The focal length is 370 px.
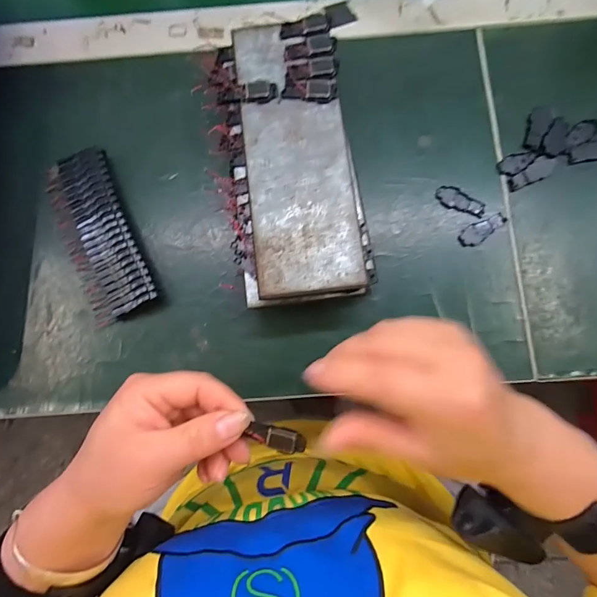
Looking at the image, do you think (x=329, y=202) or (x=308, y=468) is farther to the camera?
(x=308, y=468)

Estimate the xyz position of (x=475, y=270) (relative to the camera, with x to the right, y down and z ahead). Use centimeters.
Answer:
(13.7, -2.2, 29.1)

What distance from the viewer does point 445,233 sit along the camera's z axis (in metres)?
0.294

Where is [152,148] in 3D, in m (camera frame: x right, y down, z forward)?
(-0.121, -0.125, 0.307)

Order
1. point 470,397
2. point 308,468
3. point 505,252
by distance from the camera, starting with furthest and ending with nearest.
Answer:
1. point 308,468
2. point 505,252
3. point 470,397

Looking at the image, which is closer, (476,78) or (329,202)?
(329,202)

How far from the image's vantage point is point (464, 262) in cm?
29.1

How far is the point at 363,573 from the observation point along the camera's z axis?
0.219 m

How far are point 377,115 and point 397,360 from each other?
22.0 centimetres

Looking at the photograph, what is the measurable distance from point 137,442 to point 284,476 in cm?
15.9

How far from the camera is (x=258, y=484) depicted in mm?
318

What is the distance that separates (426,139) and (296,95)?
4.61 inches

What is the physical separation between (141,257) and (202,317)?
2.53 inches

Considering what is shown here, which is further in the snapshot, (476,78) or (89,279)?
(476,78)

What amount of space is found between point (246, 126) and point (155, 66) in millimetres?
130

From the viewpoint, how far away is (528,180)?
297 mm

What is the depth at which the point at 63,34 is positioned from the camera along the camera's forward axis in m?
0.322

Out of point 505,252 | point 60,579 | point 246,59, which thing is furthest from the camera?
point 505,252

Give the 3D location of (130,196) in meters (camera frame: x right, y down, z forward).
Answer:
(-0.136, -0.083, 0.299)

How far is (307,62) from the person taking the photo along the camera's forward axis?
26.1 cm

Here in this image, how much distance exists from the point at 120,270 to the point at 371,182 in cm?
20.7

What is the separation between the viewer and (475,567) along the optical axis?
0.754 feet

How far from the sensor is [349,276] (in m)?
0.241
